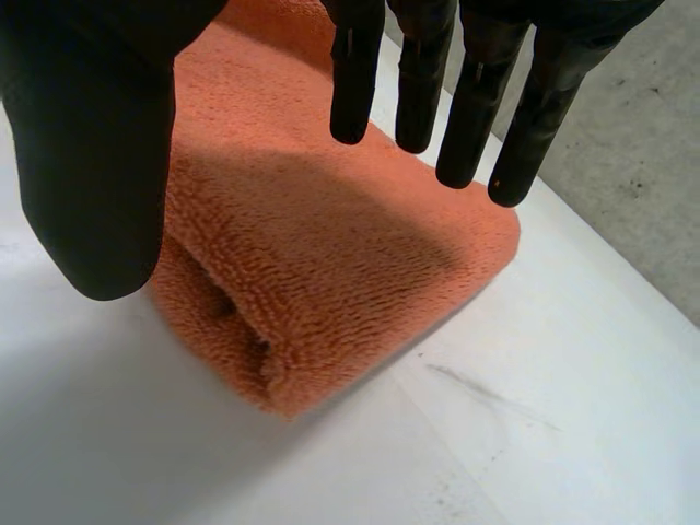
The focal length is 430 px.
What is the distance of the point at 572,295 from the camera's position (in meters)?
0.349

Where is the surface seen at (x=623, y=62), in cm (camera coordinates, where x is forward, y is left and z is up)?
(54.7, -35.6, 25.2)

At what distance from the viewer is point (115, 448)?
0.105m

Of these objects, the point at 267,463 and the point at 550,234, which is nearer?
the point at 267,463

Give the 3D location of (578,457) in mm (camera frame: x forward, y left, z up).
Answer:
(203, -110, -95)

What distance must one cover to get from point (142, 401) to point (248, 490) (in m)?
0.037

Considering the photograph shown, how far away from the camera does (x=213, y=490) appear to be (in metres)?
0.110

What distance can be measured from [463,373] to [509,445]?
35mm

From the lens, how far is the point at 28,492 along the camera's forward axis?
94 millimetres

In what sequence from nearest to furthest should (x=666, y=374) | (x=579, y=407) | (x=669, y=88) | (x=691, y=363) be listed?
(x=579, y=407) < (x=666, y=374) < (x=691, y=363) < (x=669, y=88)

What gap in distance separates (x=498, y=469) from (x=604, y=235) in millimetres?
533

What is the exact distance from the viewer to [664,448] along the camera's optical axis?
0.846 feet

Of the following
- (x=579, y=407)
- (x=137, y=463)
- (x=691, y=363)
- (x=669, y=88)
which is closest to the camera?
(x=137, y=463)

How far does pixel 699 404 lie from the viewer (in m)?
0.346

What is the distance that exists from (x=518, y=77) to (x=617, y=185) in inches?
8.14

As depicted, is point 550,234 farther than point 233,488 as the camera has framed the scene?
Yes

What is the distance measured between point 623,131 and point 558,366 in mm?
452

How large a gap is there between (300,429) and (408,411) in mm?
48

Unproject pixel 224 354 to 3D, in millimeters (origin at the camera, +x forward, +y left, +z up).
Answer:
(133, 38, -30)

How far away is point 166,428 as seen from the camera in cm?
11.5

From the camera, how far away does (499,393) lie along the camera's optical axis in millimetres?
204

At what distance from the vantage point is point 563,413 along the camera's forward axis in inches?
8.77

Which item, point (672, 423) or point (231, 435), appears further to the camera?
point (672, 423)
